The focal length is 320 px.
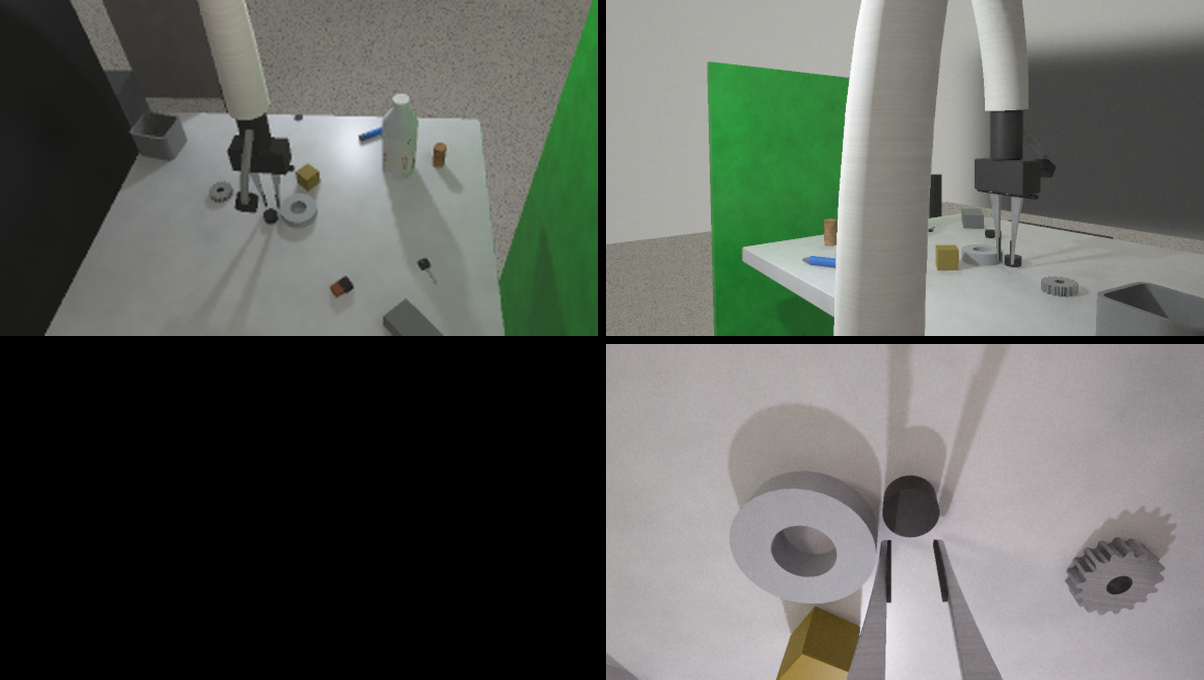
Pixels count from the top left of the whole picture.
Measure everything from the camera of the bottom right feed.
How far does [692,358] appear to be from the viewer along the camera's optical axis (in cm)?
13.2

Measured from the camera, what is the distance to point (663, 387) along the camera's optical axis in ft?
0.45

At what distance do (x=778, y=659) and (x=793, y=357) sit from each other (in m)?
0.20

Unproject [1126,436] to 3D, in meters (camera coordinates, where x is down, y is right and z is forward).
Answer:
(-0.035, 0.104, 0.153)

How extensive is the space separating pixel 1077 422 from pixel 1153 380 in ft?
0.11

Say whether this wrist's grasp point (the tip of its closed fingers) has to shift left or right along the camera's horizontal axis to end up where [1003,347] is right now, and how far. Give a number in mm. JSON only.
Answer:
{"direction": "right", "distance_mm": 36}

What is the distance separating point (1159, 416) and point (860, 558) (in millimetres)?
155

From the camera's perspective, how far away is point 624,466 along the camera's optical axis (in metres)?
0.15

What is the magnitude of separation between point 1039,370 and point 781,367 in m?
0.11

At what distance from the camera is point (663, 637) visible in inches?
8.57

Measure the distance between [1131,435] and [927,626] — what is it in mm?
160

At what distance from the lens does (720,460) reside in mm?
154

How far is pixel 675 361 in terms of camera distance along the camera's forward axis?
132 mm

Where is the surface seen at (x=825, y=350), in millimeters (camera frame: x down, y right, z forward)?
(-66, -32, 131)

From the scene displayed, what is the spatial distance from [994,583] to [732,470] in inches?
6.22

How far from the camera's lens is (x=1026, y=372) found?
137 mm

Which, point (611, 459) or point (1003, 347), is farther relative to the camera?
point (611, 459)

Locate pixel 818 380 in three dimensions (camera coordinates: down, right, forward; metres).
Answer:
(-0.056, -0.036, 0.137)

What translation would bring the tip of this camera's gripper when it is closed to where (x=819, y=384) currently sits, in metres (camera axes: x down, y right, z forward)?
(-0.070, -0.040, -0.033)

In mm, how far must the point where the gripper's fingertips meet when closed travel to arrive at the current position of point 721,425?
106

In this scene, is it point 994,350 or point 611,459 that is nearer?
point 994,350

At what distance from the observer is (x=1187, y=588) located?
205mm

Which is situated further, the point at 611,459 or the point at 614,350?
the point at 611,459

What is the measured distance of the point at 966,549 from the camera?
185 mm
